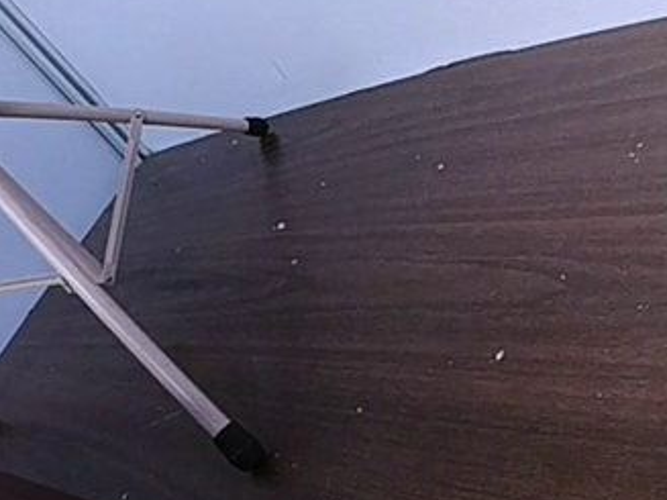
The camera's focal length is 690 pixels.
Q1. Distance between point column 139, row 76 and point column 349, row 492 please
A) 296.8 cm B) 104.1 cm C) 61.7 cm D) 175.8 cm
A1. C) 61.7 cm

Q2. Order point column 349, row 492 and point column 196, row 270 by distance to the camera: which is closest?
A) point column 196, row 270 B) point column 349, row 492
A2. B) point column 349, row 492

Q3. Of point column 68, row 401 and point column 5, row 21, is the latter farther from the camera?
A) Yes B) No
A3. A) Yes

Q4. Give an estimate of the distance between point column 68, row 401 and point column 474, row 74.
A) 21.5 cm B) 42.8 cm C) 10.8 cm
A4. B) 42.8 cm

Q5. Could you estimate how far point column 139, row 76 is from the camera?
A) 78.9 cm B) 50.0 cm
A5. A) 78.9 cm

Q6. So which is further, point column 474, row 74 or point column 56, row 94?
A) point column 56, row 94 B) point column 474, row 74
A6. A) point column 56, row 94

Q7. Distance of point column 5, row 21 relative to point column 196, row 270?
A) 20.4 cm B) 13.3 cm C) 31.3 cm D) 48.1 cm
A7. D) 48.1 cm

